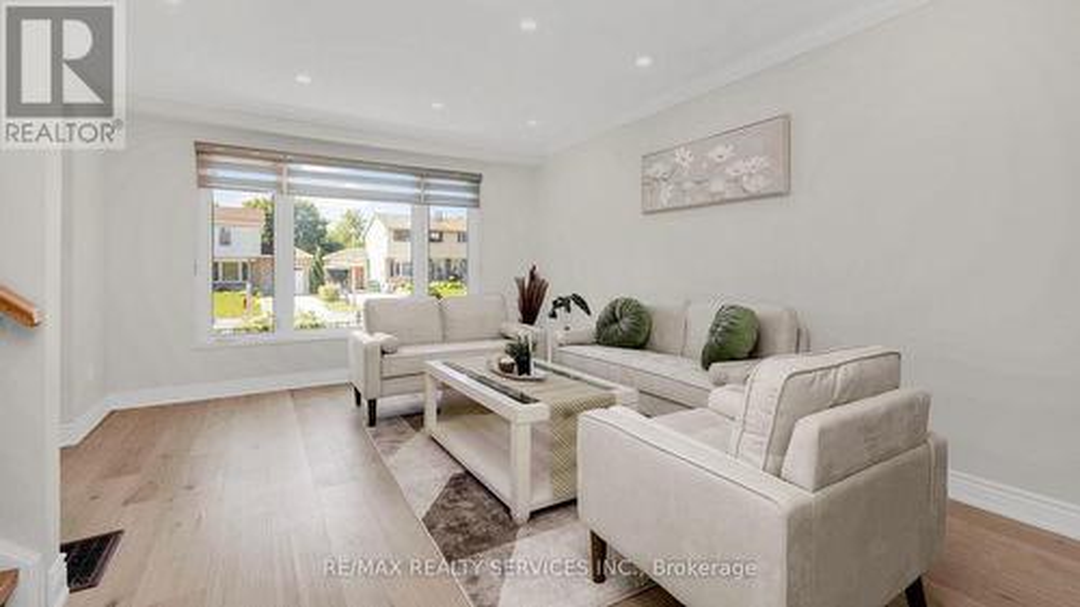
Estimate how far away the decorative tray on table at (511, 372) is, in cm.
274.6
